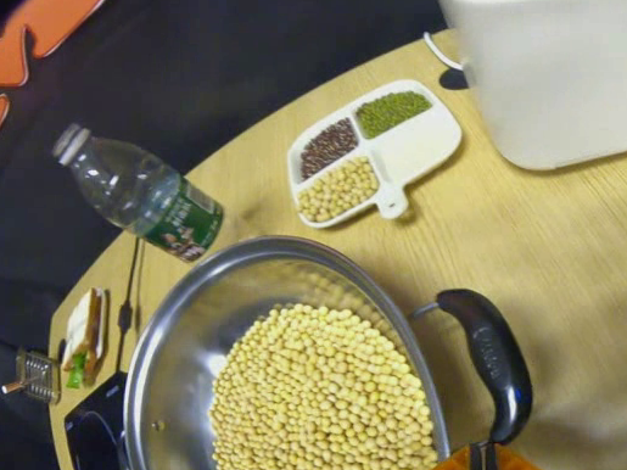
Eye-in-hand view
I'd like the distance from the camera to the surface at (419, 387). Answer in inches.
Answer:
The camera is separated from the surface at (419, 387) by 7 in.
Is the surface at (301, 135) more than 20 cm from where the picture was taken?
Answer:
yes
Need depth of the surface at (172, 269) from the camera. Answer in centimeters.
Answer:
In camera coordinates, the surface at (172, 269) has a depth of 45 cm.
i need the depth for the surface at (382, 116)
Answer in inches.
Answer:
The distance from the camera to the surface at (382, 116) is 14 in.
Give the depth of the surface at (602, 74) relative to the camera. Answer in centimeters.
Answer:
The surface at (602, 74) sits 15 cm from the camera.
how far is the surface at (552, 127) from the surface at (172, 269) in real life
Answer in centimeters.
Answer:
A straight line from the surface at (172, 269) to the surface at (552, 127) would be 42 cm long.
